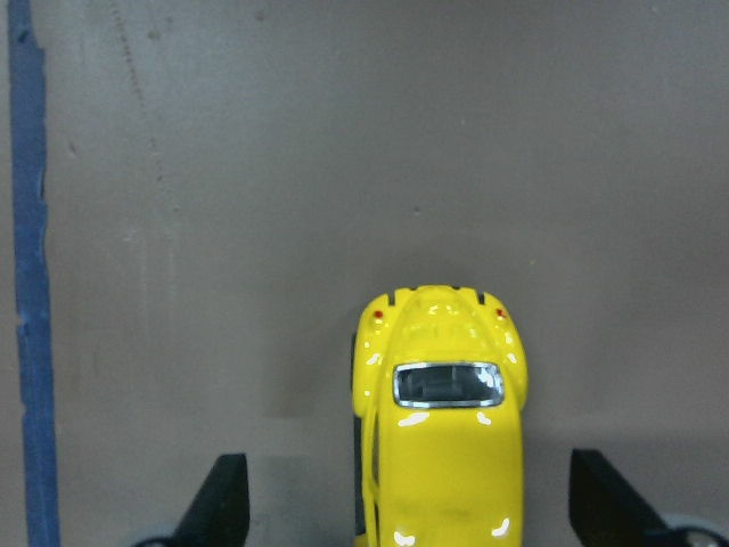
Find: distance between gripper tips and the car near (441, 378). 45 mm.
